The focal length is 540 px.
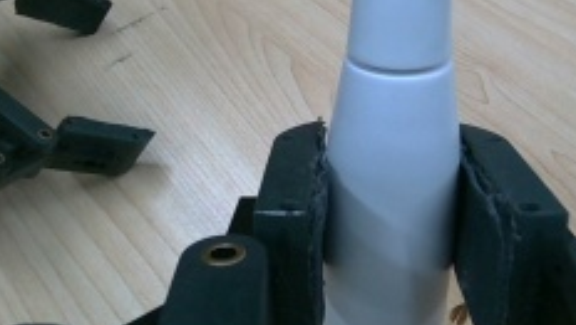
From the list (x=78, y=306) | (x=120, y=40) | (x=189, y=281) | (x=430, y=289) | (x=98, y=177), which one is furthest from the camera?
(x=120, y=40)

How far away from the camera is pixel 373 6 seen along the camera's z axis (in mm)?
80

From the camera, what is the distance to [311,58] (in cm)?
27.2

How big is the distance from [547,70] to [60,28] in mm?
256

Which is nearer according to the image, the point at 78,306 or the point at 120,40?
the point at 78,306

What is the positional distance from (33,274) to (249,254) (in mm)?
181

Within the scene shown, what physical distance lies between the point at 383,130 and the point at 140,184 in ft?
0.58

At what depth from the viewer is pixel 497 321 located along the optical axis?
0.08 m

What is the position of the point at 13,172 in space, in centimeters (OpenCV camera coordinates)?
(-9.4, 0.3, 19.5)

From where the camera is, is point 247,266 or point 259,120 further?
point 259,120

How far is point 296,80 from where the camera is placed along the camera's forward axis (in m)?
0.27

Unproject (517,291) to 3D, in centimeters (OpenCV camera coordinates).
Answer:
(3.3, 1.9, 7.5)

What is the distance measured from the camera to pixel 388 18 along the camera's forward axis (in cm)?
8.0

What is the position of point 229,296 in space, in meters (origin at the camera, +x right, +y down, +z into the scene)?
(-0.007, 0.016, 0.065)

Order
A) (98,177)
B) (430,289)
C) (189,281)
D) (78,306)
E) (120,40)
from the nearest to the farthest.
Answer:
(189,281) → (430,289) → (78,306) → (98,177) → (120,40)

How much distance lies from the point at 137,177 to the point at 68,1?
104 millimetres

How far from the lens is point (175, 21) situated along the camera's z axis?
0.30 metres

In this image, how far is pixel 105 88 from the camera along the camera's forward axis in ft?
0.90

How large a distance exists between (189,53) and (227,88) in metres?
0.03

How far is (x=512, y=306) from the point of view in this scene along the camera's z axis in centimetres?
7.6

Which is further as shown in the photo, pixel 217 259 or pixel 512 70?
pixel 512 70

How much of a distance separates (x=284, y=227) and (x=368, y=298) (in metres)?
0.03

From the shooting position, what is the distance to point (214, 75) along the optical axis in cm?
27.2
